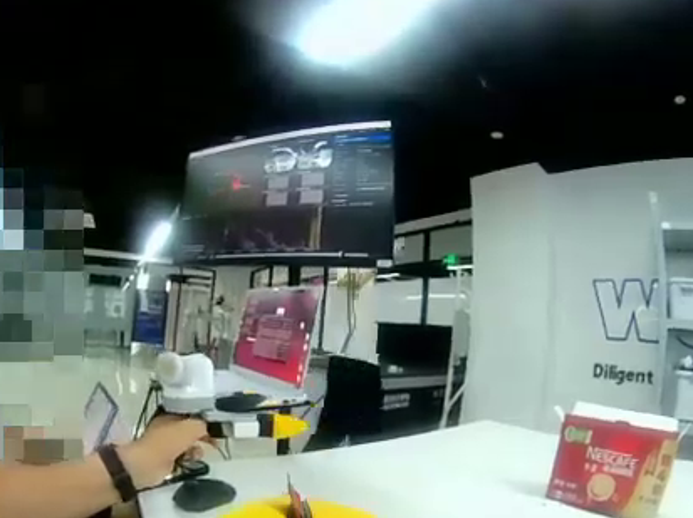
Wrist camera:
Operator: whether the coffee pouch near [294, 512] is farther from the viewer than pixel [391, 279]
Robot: no
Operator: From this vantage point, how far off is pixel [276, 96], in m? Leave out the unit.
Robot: 2.410
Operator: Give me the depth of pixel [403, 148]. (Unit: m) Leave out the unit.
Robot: 2.984
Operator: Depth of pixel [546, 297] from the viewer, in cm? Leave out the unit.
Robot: 249.1
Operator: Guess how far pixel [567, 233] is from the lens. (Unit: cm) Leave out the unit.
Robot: 253.8
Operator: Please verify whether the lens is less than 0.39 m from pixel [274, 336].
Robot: no
